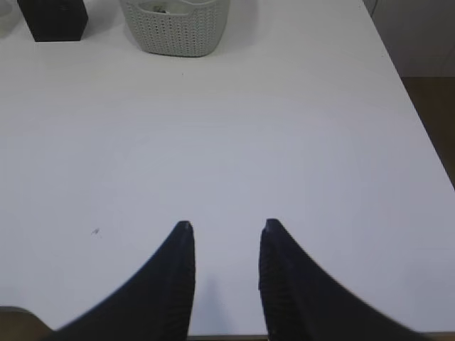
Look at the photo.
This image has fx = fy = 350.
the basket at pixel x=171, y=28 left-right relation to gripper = Left
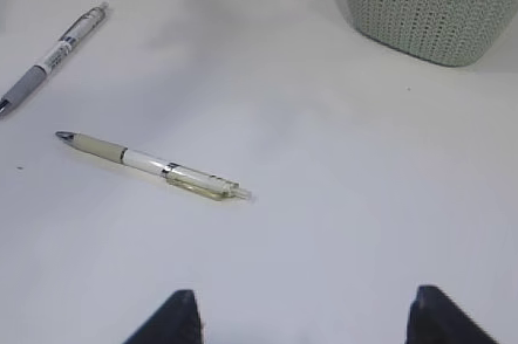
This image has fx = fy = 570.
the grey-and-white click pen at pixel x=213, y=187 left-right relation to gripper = Left
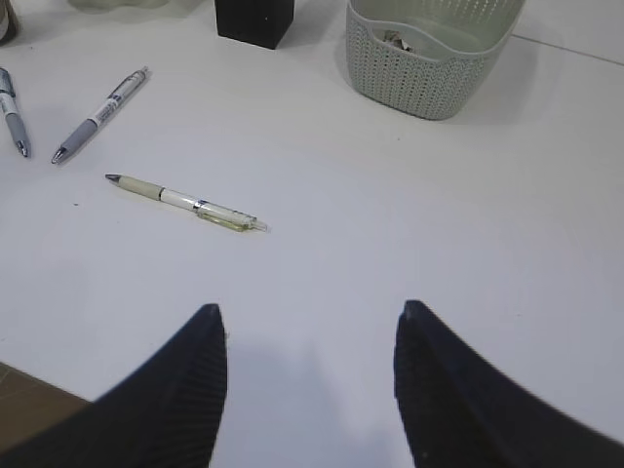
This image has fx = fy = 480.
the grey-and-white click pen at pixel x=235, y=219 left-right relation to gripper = Left
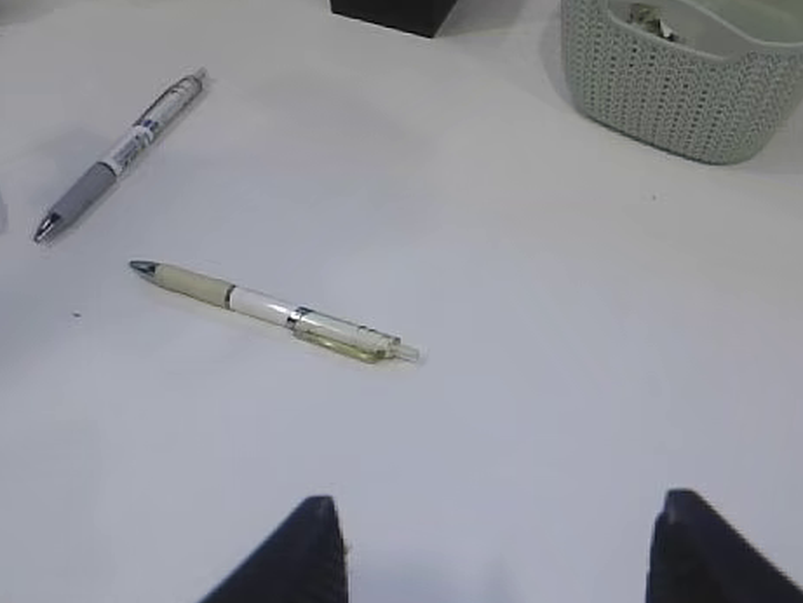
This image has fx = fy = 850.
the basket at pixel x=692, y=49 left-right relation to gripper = Right
